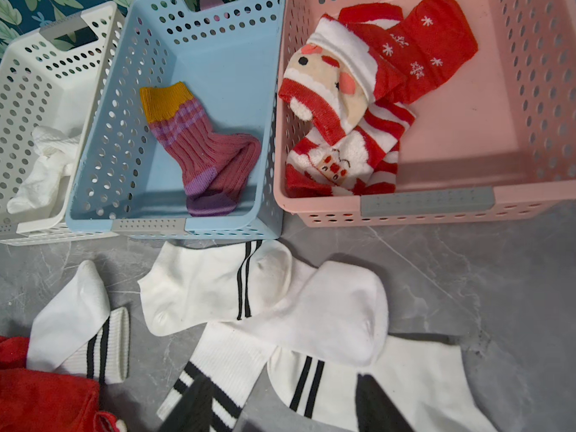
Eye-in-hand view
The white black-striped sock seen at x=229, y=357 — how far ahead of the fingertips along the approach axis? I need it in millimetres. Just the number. 134
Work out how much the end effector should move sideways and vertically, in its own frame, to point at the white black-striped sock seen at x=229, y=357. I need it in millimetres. left by 46 / down by 143
